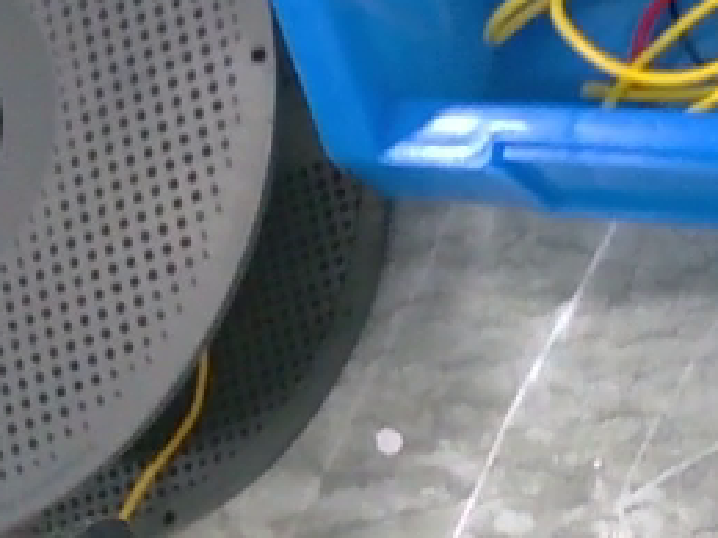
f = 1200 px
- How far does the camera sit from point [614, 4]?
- approx. 0.31 meters
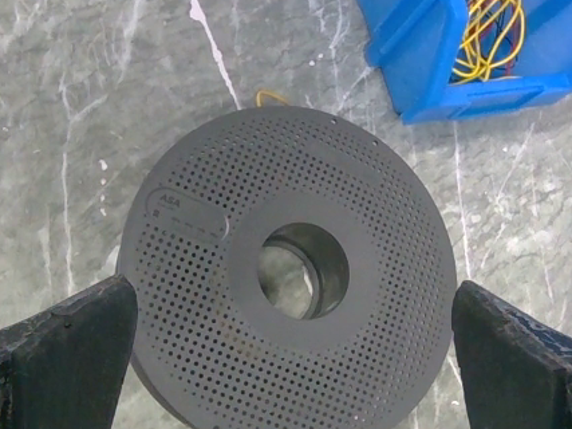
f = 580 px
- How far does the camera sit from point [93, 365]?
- approx. 0.12 meters
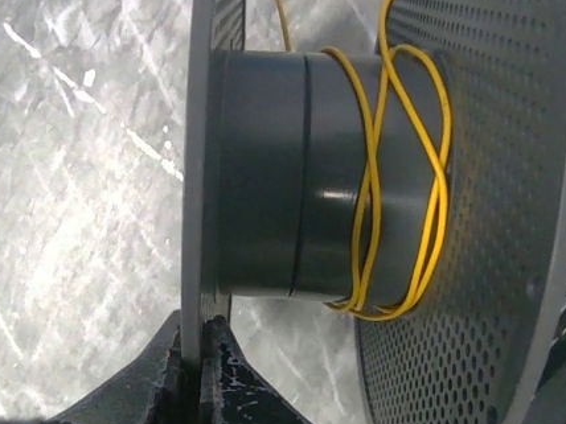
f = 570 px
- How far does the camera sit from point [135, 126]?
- approx. 0.31 meters
